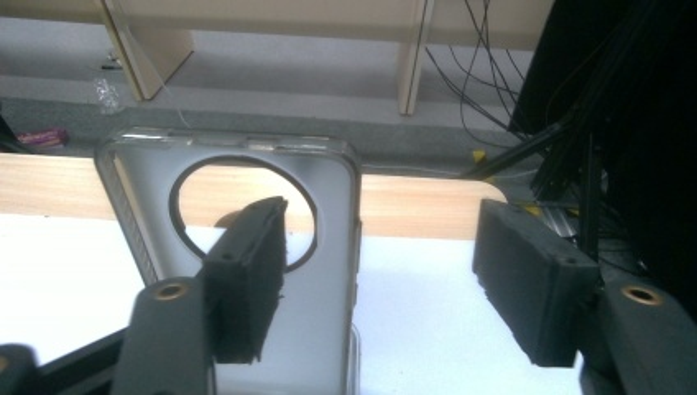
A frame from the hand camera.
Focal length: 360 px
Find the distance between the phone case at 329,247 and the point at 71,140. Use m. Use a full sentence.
From the phone case at 329,247 to the point at 71,140 it is 1.686 meters.
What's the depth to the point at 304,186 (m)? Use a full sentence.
The range from the camera to the point at 304,186 is 0.114 meters.
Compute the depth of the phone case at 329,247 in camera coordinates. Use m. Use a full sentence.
In this image, the depth of the phone case at 329,247 is roughly 0.129 meters.
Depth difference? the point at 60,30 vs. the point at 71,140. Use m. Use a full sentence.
In this image, the point at 60,30 is behind the point at 71,140 by roughly 0.673 meters.
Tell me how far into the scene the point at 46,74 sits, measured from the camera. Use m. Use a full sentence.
The point at 46,74 is at a depth of 1.738 meters.
